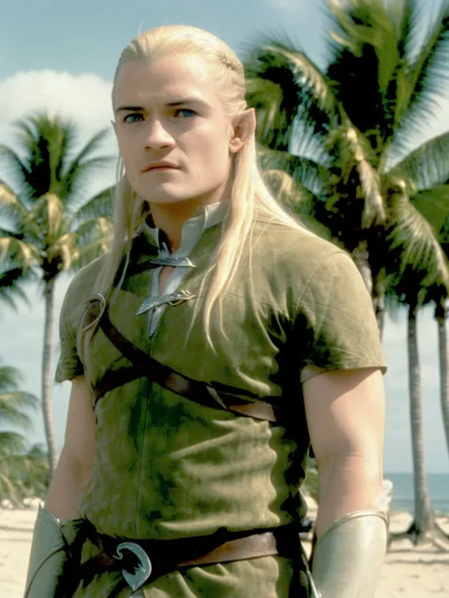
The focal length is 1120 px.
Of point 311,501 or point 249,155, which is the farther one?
point 311,501

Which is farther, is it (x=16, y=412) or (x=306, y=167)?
(x=16, y=412)

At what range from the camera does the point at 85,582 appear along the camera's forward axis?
2.20 m

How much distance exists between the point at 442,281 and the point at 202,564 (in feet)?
68.6

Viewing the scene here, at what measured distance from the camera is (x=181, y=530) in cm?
204

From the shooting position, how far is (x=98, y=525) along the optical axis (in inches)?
85.5

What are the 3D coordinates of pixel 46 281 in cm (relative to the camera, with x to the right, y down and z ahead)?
(-488, -48, 3075)

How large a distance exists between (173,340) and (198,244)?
25 cm

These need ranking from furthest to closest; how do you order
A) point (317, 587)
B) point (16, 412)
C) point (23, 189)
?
point (16, 412) > point (23, 189) > point (317, 587)

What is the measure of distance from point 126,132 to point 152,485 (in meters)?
0.71

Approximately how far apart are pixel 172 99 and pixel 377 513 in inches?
35.1

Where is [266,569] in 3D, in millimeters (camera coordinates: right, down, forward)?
(78, 498, 2062)

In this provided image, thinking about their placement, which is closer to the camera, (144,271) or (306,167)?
(144,271)

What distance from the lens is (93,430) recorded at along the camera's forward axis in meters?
2.44

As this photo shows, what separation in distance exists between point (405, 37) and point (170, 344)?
2114 cm

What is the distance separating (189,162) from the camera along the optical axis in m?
2.22

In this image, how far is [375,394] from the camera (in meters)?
2.09

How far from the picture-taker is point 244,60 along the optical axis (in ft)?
74.2

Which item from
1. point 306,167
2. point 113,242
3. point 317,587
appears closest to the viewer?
point 317,587

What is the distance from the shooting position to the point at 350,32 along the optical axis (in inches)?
866

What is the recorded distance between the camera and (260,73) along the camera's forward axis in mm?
22234

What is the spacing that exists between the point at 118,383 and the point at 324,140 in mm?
20106

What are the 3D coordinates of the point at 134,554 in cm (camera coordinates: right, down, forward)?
(-17, 48, 208)
